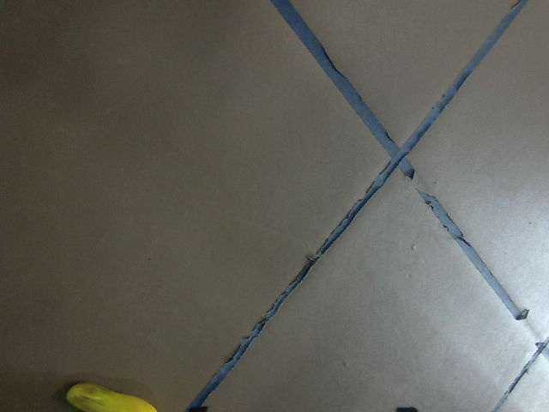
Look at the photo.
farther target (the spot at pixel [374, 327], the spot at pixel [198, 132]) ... The spot at pixel [374, 327]
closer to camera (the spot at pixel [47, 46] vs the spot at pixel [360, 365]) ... The spot at pixel [47, 46]
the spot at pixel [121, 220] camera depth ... 9.8in
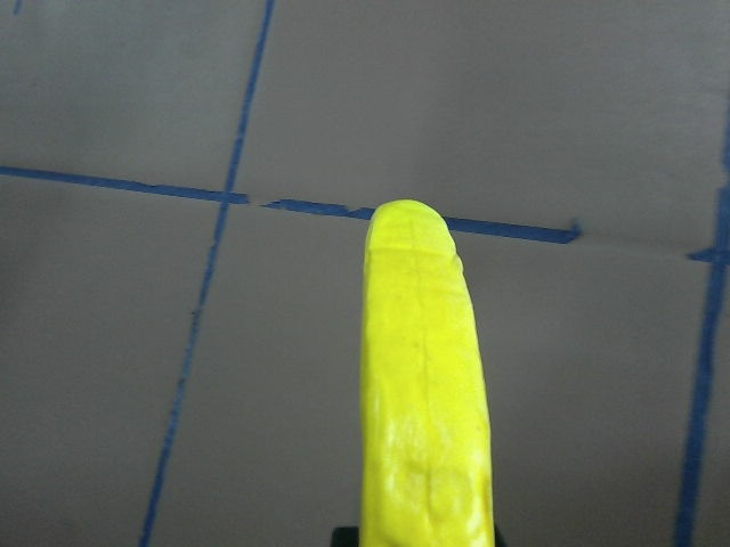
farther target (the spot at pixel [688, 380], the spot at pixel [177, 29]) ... The spot at pixel [177, 29]
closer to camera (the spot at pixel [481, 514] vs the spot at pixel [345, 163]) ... The spot at pixel [481, 514]
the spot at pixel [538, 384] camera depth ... 14.3in
